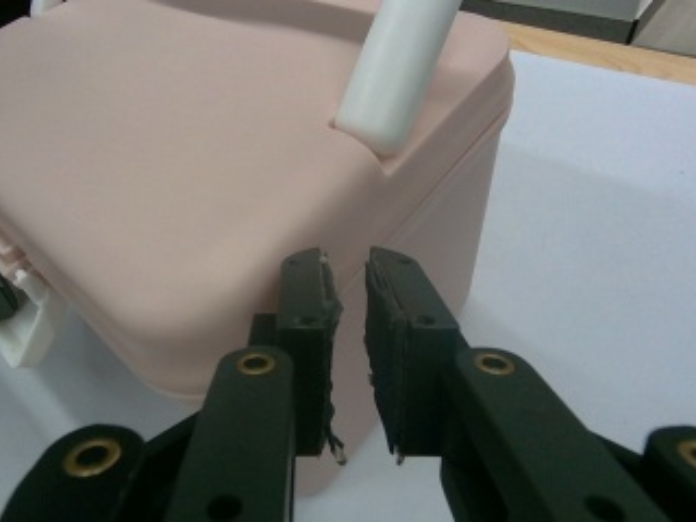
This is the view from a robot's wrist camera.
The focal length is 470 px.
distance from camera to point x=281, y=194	0.096 m
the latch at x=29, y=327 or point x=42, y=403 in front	The latch at x=29, y=327
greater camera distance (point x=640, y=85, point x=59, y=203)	Point x=640, y=85
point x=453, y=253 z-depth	0.197 m
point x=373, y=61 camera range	0.125 m
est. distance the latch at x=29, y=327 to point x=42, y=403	0.134 m
